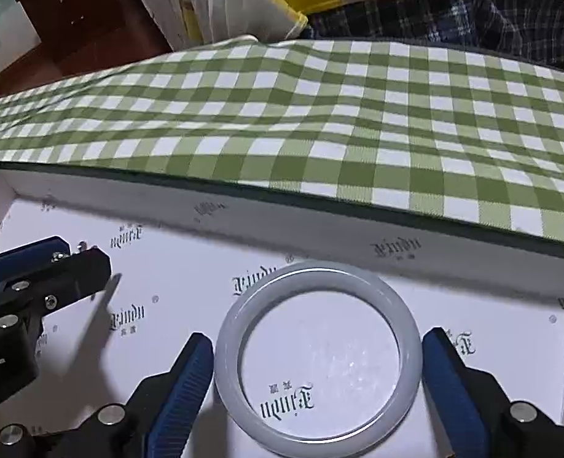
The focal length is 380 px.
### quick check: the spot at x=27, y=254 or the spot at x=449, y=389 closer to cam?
The spot at x=449, y=389

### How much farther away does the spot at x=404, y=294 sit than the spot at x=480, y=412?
6.1cm

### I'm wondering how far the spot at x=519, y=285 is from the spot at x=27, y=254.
20.4cm

